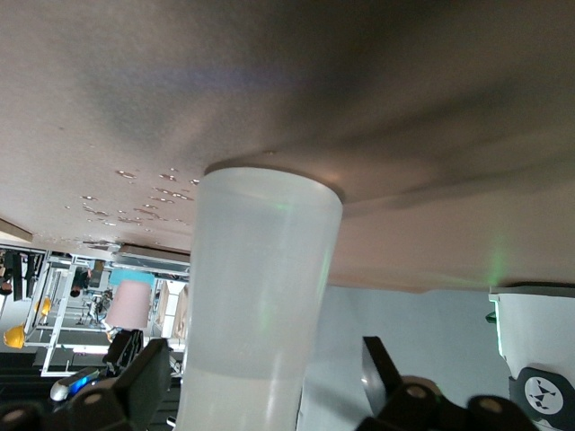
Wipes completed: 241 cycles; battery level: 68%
<question>Estimate the distance that separates the surface at (545,67) and the spot located at (261,297).</question>
<answer>approx. 4.4 inches</answer>
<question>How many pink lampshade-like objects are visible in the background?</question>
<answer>There is one pink lampshade-like object in the background.</answer>
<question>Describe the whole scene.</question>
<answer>The view appears upside down, with a pale tabletop across the top and a translucent white container standing on it between dark gripper fingers. Clear droplets are scattered on the surface near the container. A cluttered room with metal framing and a few yellow items shows in the background on the left, and a white and dark device sits at the right edge.</answer>
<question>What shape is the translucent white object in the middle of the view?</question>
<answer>Roughly cylindrical</answer>
<question>distance from camera to the surface at (483,99)?</question>
<answer>approx. 3.1 inches</answer>
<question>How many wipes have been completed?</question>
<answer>241 cycles</answer>
